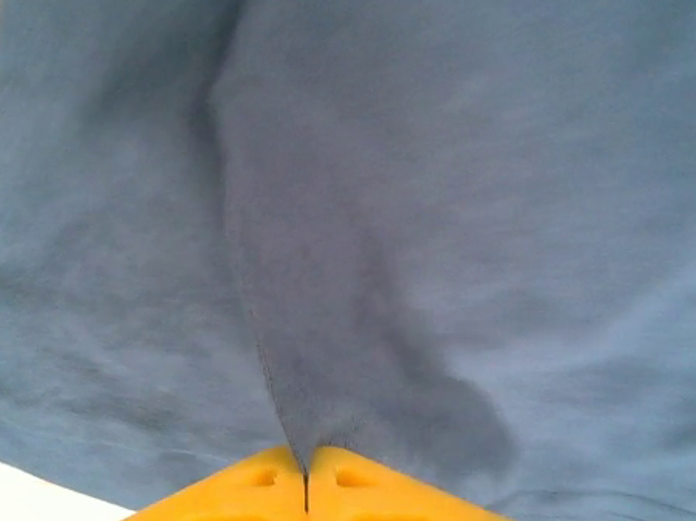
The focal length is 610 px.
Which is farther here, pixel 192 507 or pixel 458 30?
pixel 458 30

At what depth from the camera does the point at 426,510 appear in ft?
0.236

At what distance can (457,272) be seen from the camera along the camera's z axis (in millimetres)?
133

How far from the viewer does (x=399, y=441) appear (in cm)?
14.0

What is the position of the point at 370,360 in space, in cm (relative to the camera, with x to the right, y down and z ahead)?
(0.5, 2.2, 13.3)

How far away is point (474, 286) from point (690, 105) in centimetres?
5.3

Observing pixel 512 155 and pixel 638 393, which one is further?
pixel 638 393

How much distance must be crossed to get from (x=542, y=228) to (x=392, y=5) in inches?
2.15

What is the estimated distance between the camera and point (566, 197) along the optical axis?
0.127m

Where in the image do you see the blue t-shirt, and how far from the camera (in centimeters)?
(435, 189), 12.6 centimeters

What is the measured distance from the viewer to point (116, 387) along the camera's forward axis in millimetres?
130

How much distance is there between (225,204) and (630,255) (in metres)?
0.084

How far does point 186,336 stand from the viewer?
12.9 cm

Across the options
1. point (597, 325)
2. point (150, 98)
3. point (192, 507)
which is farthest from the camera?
point (597, 325)

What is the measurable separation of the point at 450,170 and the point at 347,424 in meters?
0.058

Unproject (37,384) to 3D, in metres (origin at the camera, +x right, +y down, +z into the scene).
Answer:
(-0.067, 0.027, 0.126)

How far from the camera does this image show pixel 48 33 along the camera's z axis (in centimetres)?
9.9

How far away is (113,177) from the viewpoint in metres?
0.113
